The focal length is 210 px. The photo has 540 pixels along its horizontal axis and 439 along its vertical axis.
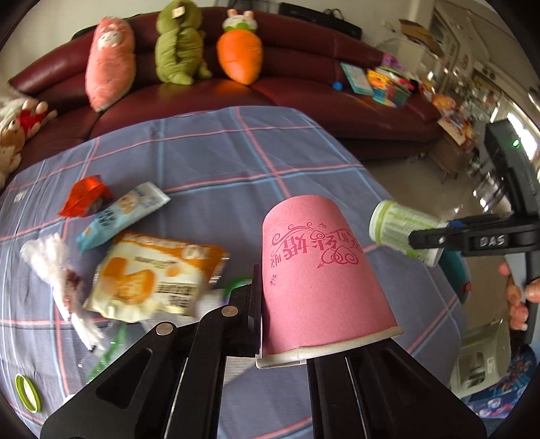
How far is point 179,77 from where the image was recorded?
26.73 inches

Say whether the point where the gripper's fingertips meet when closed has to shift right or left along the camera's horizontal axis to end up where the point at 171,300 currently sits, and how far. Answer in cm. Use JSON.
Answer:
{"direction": "left", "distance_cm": 7.5}

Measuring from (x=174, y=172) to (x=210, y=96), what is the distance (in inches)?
22.32

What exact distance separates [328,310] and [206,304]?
131mm

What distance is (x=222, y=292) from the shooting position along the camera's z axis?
0.184 m

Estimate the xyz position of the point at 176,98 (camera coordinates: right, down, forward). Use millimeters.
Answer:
(-336, -460, 634)

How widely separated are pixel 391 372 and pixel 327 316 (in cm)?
3.2

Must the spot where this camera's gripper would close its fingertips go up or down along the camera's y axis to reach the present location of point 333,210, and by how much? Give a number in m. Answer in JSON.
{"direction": "up", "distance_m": 0.041}

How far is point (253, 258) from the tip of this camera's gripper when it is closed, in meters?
0.093

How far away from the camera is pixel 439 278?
238 mm

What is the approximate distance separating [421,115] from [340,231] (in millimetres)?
1926

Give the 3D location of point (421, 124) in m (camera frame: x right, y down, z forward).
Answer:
(1.221, -0.752, 1.151)

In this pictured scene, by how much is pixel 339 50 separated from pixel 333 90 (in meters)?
0.490

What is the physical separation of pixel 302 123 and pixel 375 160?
1.222 m

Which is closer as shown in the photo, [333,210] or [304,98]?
[333,210]

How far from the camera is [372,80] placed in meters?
1.181

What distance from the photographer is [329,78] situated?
3.820 ft

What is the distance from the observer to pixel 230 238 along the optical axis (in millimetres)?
234

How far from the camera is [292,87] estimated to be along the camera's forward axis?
0.882m

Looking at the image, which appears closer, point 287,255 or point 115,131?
point 287,255

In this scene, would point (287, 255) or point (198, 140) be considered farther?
point (198, 140)

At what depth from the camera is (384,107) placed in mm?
1060

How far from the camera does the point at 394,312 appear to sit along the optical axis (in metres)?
0.200

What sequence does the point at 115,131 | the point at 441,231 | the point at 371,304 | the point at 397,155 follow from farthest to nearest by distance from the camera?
the point at 397,155
the point at 115,131
the point at 441,231
the point at 371,304

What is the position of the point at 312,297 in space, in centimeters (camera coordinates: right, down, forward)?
(1.7, 2.8, 7.1)

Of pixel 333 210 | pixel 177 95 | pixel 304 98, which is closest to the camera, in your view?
pixel 333 210

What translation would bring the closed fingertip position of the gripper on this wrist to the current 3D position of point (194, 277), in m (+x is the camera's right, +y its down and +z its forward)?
(-0.062, 0.014, 0.038)
